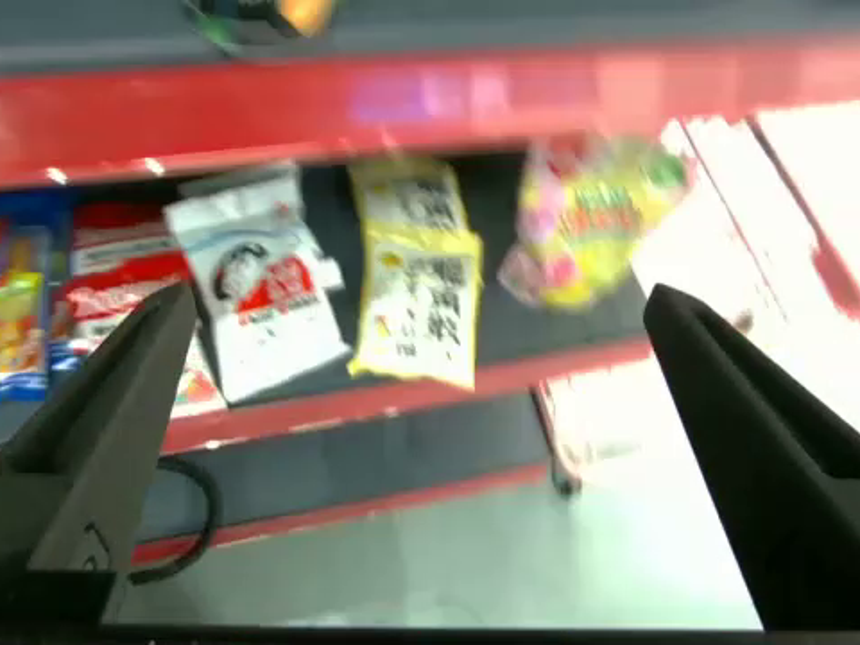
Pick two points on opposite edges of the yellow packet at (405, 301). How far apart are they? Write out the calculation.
Actual size ≈ 12.8 cm
Edges: (362, 296), (477, 311)
Size in pixels = sqrt((477 - 362)^2 + (311 - 296)^2) = 116 px
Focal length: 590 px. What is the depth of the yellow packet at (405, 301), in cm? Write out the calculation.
Depth = focal length * actual size / size in pixels = 590 * 12.8 / 116 = 65.1 cm
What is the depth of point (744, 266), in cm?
63.1
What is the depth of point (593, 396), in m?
1.122
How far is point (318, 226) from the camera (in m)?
0.700
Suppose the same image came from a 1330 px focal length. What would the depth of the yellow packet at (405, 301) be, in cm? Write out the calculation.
Depth = focal length * actual size / size in pixels = 1330 * 12.8 / 116 = 146.8 cm
